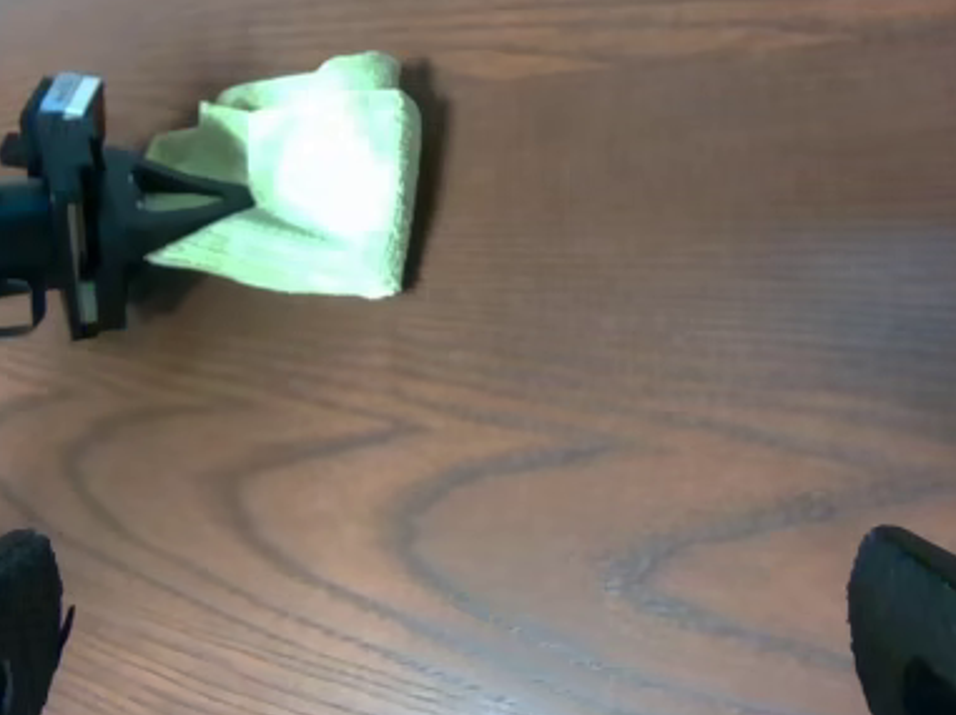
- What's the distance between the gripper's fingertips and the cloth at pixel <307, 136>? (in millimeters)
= 333
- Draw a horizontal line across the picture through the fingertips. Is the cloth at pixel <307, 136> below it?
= no
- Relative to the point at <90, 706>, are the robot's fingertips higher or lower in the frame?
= higher
